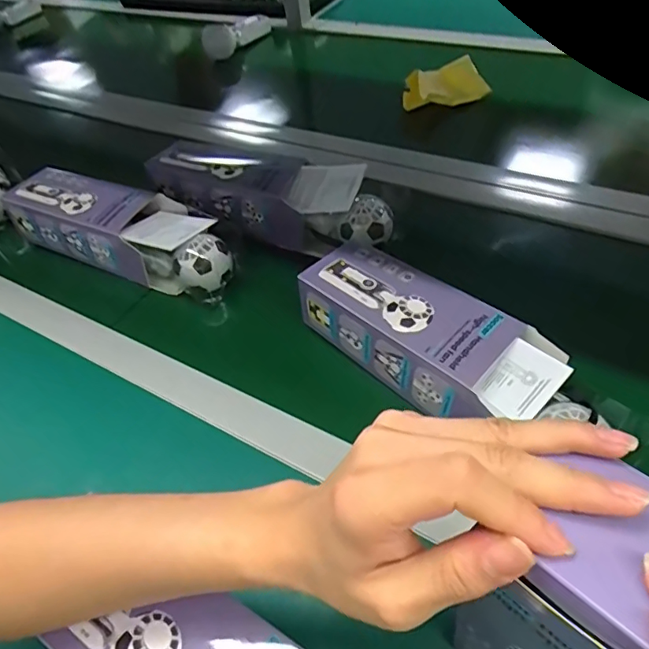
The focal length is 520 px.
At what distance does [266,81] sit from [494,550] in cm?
108.2

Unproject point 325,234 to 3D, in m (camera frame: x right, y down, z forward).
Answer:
(0.001, -0.103, 0.597)

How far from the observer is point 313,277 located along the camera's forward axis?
0.488 metres

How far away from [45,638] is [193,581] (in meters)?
0.122

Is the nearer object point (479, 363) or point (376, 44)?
point (479, 363)

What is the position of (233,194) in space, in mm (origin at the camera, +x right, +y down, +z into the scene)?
(-107, -152, 611)

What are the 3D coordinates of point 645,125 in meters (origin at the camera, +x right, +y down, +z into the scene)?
(0.790, -0.490, 1.285)

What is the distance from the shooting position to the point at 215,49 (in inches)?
38.30

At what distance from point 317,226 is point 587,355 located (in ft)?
1.278

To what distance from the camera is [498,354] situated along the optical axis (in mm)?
414

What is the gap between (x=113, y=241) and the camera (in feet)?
1.942

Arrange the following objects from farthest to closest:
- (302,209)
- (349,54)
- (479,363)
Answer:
(349,54) > (302,209) > (479,363)

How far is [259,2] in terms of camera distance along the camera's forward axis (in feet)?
3.759

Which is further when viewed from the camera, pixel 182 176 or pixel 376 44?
pixel 376 44

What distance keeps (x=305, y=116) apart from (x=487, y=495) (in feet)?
3.744

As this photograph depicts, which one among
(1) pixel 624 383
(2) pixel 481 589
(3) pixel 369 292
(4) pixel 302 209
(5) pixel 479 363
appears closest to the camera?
(2) pixel 481 589

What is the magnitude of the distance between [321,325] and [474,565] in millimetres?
343

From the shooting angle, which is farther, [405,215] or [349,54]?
[349,54]

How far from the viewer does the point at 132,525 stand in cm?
27.0

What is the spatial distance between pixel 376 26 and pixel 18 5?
0.845 metres

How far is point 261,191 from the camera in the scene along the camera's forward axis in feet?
2.019

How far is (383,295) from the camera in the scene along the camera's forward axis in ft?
1.520

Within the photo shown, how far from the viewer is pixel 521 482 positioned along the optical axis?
0.183 m
